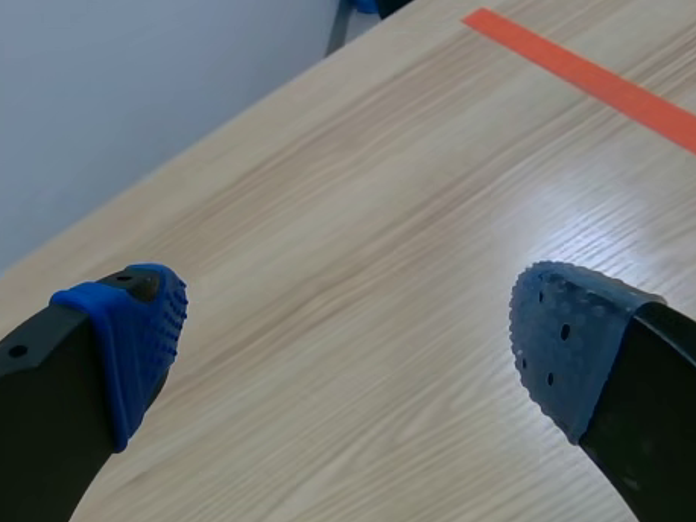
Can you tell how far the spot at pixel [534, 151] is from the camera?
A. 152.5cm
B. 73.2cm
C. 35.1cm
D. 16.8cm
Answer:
C
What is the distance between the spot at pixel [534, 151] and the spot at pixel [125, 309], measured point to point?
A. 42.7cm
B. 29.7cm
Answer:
B
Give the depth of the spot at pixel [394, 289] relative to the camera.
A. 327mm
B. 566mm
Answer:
A
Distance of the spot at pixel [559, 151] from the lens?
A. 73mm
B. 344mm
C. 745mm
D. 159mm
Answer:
B
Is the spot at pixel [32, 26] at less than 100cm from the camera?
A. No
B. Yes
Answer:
B
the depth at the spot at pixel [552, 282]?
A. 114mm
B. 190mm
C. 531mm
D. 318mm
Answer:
A
